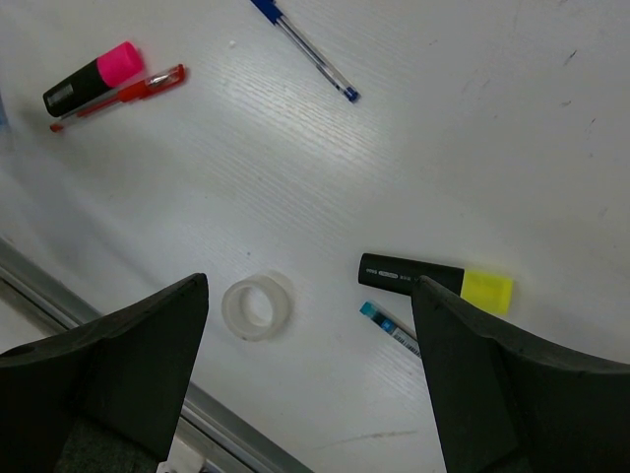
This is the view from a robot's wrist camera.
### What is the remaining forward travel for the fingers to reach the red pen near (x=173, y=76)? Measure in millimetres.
About 220 mm, forward only.

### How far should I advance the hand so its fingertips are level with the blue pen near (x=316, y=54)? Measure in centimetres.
Roughly 20.6 cm ahead of the tips.

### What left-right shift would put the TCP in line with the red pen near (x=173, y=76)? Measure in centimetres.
11.9 cm to the left, approximately.

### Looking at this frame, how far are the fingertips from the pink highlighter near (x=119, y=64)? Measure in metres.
0.283 m in a straight line.

